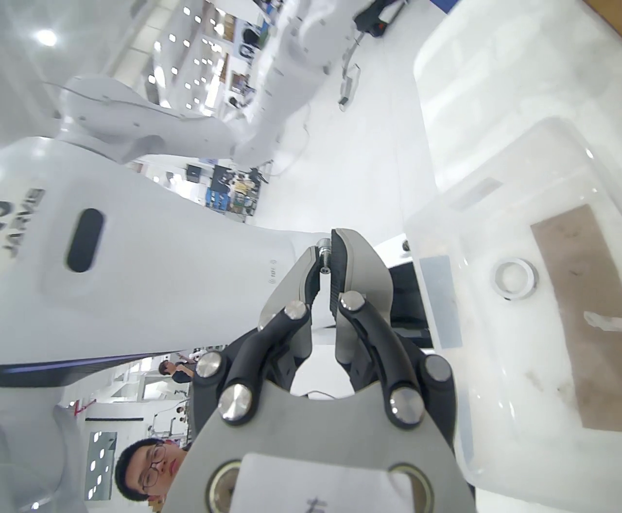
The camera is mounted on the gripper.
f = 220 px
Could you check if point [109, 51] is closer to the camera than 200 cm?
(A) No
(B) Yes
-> (A) No
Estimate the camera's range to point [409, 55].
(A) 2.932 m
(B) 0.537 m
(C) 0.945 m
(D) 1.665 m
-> (D) 1.665 m
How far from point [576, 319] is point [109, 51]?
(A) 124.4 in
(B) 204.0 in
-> (B) 204.0 in
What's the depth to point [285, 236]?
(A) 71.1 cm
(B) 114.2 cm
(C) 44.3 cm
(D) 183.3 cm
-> (C) 44.3 cm
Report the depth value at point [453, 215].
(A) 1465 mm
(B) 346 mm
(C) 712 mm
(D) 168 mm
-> (B) 346 mm
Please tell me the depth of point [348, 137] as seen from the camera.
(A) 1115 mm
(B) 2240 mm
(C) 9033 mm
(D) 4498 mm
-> (B) 2240 mm
